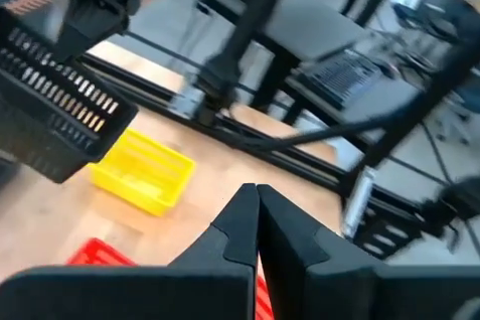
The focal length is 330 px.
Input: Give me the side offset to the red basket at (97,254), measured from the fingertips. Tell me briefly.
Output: Measured left/right from the fingertips, the red basket at (97,254) sits 18.2 centimeters left.
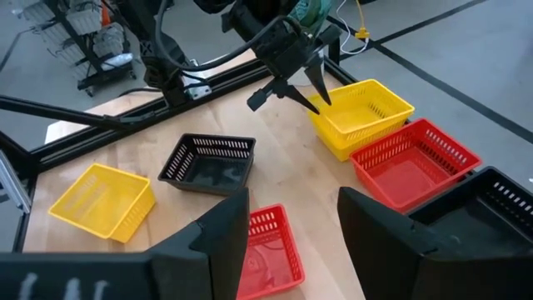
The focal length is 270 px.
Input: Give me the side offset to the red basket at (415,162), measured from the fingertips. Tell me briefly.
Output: Measured left/right from the fingertips, the red basket at (415,162) sits 23.6 centimeters right.
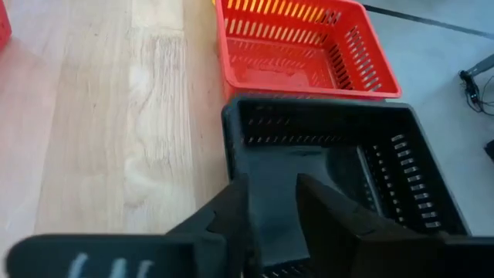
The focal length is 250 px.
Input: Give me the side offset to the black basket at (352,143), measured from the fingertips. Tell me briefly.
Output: Measured left/right from the fingertips, the black basket at (352,143) sits 8.2 centimeters right.
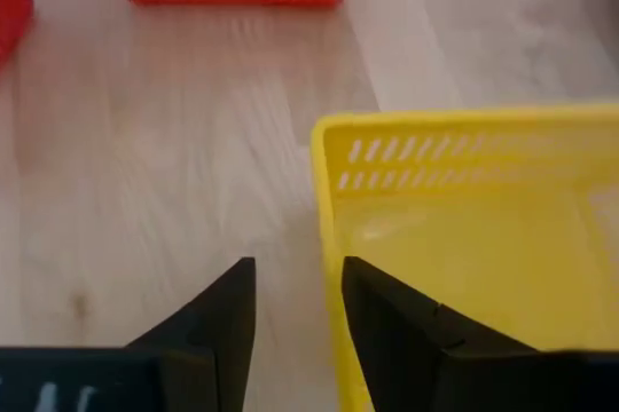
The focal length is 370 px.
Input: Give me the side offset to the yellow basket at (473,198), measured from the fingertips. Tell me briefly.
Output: Measured left/right from the fingertips, the yellow basket at (473,198) sits 8.9 centimeters right.
